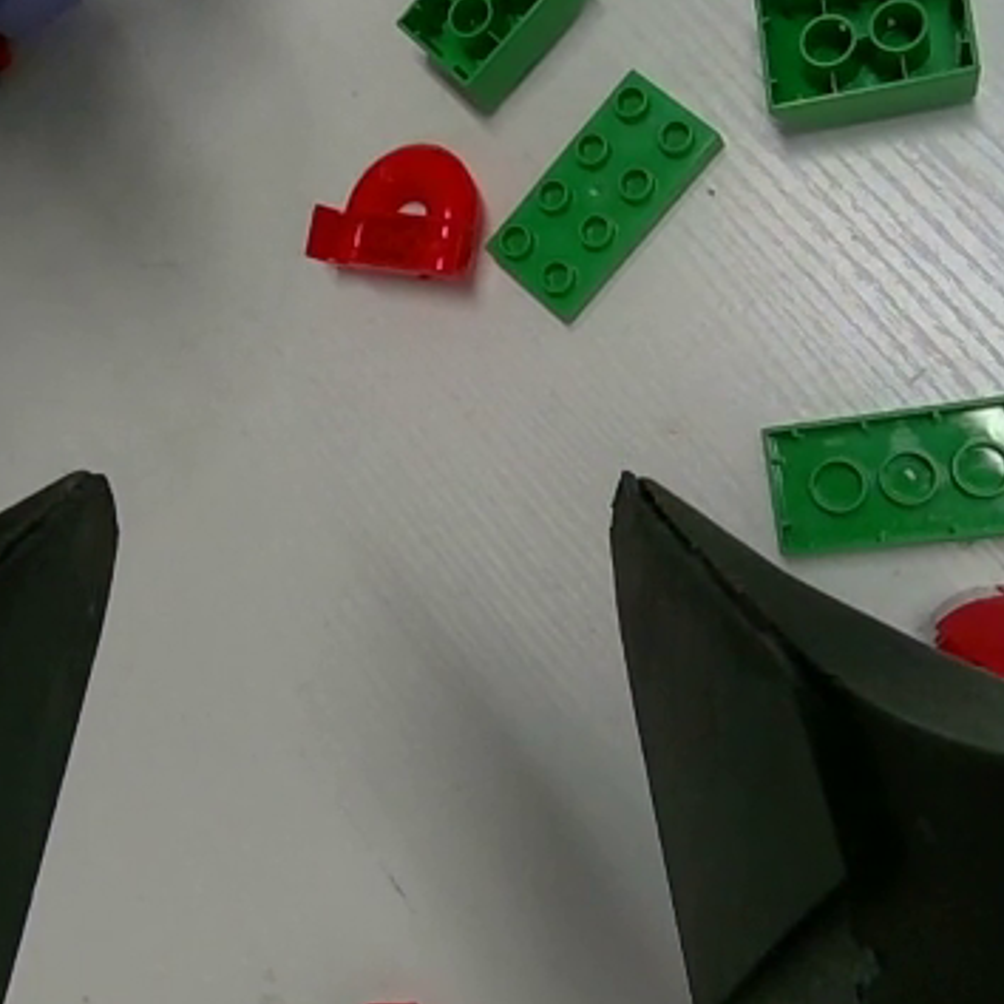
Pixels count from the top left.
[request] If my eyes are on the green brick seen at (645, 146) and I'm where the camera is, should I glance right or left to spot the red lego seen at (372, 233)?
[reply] Left.
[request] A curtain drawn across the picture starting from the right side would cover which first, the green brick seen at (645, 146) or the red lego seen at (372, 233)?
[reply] The green brick.
